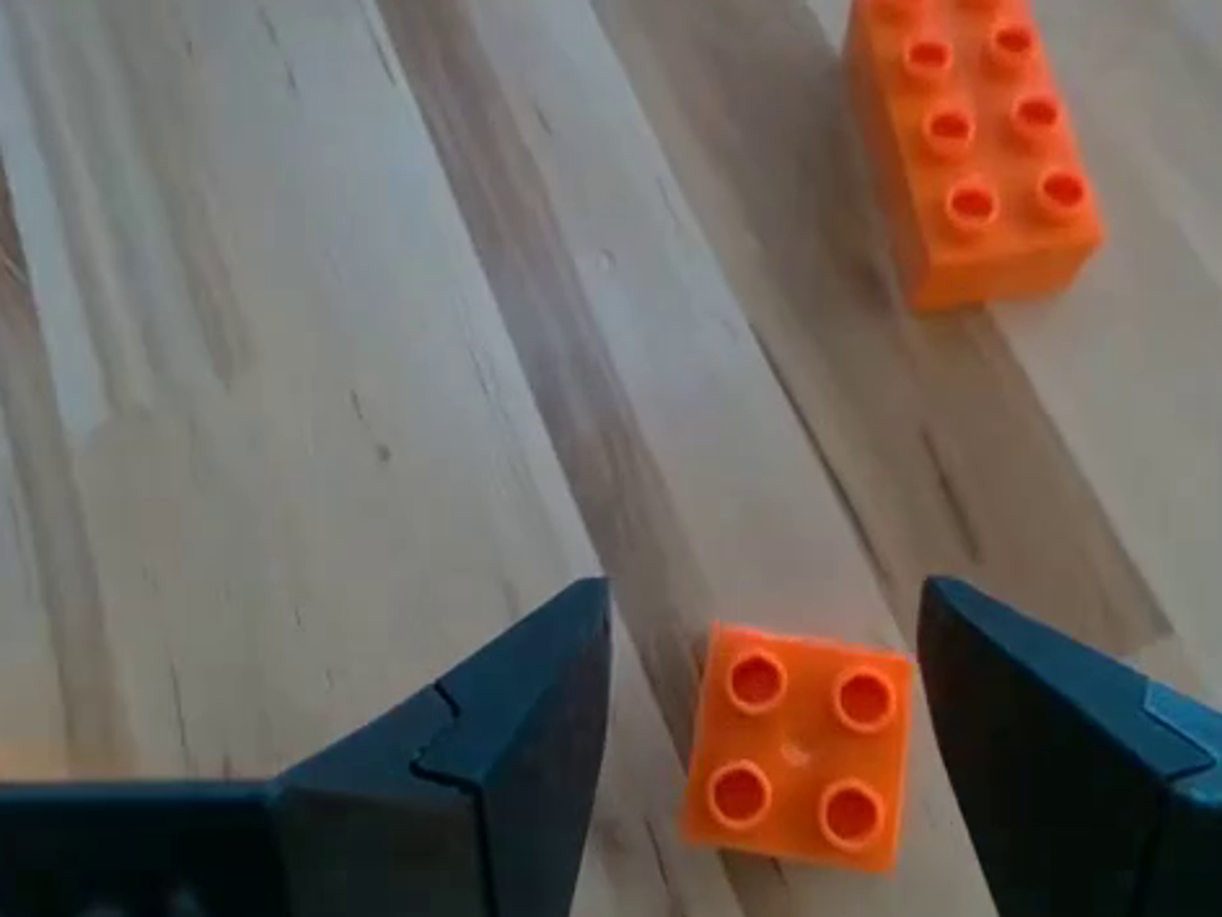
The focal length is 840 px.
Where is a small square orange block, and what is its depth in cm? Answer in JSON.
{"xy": [796, 742], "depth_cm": 12.4}
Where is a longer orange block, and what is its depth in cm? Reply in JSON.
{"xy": [969, 135], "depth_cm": 14.8}
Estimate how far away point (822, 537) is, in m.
0.153
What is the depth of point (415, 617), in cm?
15.1
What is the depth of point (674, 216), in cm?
17.1
